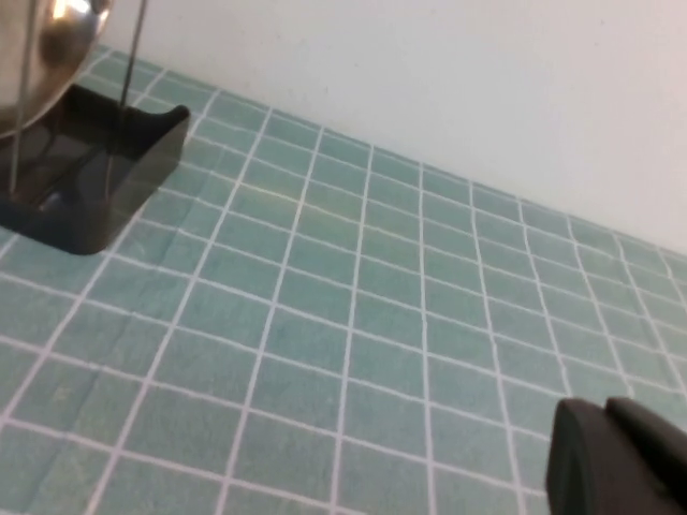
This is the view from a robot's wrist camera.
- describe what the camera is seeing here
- A green tiled surface with pale grout lines runs up to a plain white wall, with a black tray-like holder and a shiny metal object at the upper left and a dark gripper tip at the lower right.
- Estimate how far from the lens the tray located at [97, 173] is. I need it in inches. Roughly is fine.
- 16 in
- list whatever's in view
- A green tiled surface, a white wall, a black open tray or holder, a shiny rounded metal object, thin rods and part of a dark gripper.
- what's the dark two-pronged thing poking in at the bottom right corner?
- Probably the gripper's fingertips
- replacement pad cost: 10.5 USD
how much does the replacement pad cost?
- The replacement pad costs 10.5 USD.
